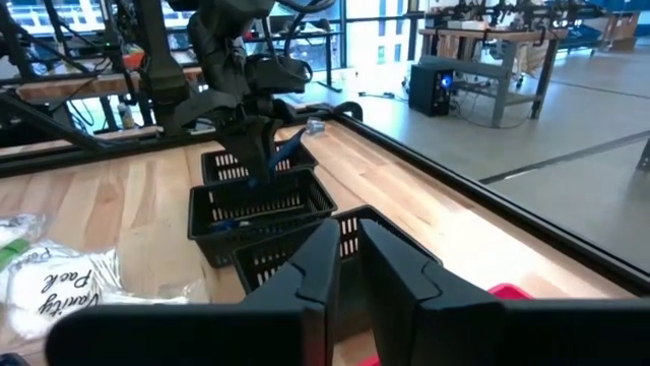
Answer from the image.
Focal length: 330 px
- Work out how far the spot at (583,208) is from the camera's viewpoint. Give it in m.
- 1.882 metres.
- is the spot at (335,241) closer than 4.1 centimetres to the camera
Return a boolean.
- False
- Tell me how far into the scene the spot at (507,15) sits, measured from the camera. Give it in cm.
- 323.7 centimetres.
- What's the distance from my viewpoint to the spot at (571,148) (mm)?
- 2640 millimetres.
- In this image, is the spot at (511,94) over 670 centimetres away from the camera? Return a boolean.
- False
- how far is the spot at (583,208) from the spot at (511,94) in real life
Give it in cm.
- 177.8 centimetres.
